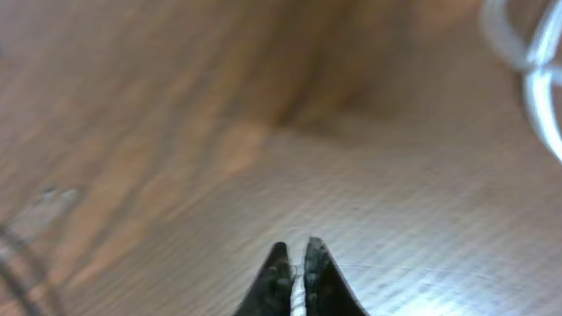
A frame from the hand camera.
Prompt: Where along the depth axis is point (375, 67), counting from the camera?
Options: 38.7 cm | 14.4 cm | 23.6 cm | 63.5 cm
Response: 14.4 cm

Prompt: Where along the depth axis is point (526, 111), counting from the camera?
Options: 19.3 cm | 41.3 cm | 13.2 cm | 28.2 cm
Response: 13.2 cm

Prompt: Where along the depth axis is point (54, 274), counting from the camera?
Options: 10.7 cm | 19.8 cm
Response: 19.8 cm

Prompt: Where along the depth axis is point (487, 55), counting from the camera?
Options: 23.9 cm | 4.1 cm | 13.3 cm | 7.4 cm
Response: 13.3 cm

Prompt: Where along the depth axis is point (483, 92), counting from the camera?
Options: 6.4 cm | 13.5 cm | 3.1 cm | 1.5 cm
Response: 13.5 cm

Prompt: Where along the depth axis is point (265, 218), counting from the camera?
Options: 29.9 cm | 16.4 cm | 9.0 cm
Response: 16.4 cm

